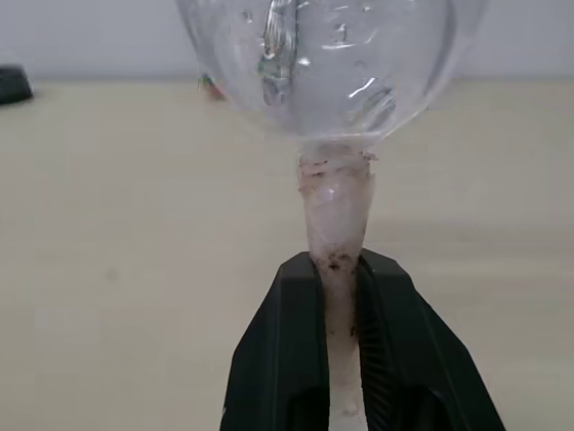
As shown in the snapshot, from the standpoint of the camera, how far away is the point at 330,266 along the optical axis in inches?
3.34

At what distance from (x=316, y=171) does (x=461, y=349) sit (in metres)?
0.04

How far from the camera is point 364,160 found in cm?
8.4

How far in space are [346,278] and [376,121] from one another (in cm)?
4.2

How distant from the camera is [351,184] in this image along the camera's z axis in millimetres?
80

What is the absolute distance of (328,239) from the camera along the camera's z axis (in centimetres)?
8.3

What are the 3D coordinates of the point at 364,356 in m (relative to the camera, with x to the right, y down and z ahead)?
(0.015, 0.027, 0.077)

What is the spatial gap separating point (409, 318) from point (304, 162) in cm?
3.9

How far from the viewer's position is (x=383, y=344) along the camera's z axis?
0.216 ft

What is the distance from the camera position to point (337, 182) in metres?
0.08

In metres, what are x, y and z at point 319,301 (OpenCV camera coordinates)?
(0.006, 0.016, 0.073)

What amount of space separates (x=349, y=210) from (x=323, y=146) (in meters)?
0.02

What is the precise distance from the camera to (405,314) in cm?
7.0

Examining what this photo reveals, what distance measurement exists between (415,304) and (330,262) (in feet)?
0.06

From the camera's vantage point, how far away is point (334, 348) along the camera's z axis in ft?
0.30

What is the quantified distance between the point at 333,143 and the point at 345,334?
42mm

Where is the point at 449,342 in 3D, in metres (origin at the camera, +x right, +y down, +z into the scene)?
(0.028, 0.022, 0.067)

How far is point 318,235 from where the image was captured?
0.08 meters
